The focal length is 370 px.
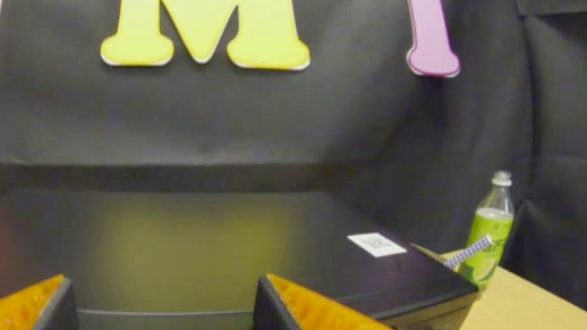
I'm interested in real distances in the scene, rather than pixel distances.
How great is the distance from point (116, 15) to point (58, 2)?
0.324 ft

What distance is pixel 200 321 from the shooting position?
5.77 inches

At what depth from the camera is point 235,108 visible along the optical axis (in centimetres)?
56.3

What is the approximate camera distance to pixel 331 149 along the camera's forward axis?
63.0 cm

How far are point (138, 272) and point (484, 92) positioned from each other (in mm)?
860

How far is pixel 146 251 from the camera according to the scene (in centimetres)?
20.5

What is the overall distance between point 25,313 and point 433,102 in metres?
0.764

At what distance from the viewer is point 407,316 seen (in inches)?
6.58

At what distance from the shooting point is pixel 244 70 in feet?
1.861

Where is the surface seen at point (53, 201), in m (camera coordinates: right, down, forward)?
(-0.197, 0.038, 0.261)

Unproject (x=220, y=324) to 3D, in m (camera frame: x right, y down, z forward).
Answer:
(-0.027, 0.080, 0.147)

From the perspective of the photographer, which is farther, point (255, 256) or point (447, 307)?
point (255, 256)

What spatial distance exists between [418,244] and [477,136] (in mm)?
306

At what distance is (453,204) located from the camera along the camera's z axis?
79.3cm

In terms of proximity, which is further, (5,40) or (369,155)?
(369,155)

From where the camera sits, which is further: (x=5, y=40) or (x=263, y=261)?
(x=5, y=40)

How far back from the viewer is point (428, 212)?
762mm

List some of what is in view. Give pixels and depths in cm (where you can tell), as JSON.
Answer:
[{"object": "green bottle", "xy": [490, 228]}, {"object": "white sticker", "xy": [376, 244], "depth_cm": 24.4}, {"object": "black toaster oven", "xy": [161, 256], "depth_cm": 20.0}]
